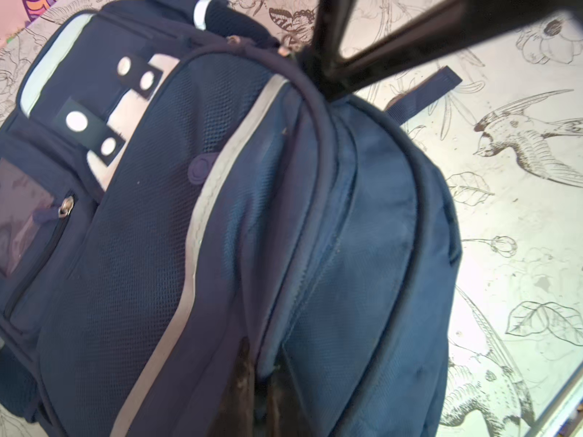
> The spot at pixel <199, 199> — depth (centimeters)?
Roughly 11.1 centimeters.
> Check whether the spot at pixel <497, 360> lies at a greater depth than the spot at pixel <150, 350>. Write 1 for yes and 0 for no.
1
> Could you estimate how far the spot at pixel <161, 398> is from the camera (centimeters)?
Roughly 11.4 centimeters.
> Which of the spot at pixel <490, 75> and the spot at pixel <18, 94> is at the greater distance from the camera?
The spot at pixel <490, 75>.
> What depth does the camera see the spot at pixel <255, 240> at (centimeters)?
Roughly 9.8 centimeters.
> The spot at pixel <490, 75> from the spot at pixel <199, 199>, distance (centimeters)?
Roughly 34.9 centimeters.
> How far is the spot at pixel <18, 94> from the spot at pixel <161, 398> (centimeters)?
Roughly 28.5 centimeters.
